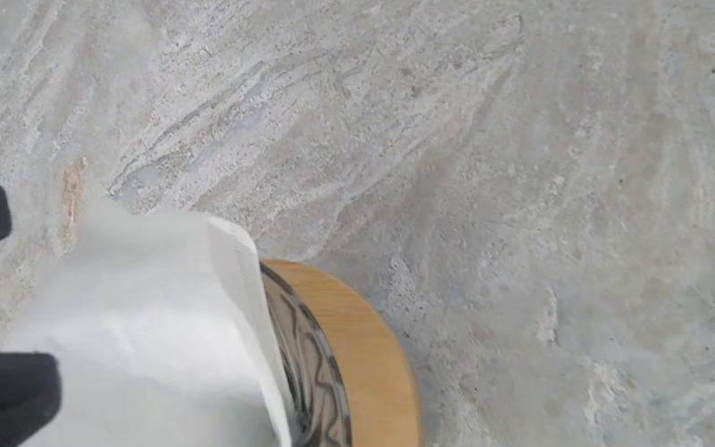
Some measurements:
nearer of point (140, 239) and point (626, 184) = point (140, 239)
point (652, 404) depth (from camera) (m) = 0.277
d(point (431, 439), point (626, 184)) (m) = 0.150
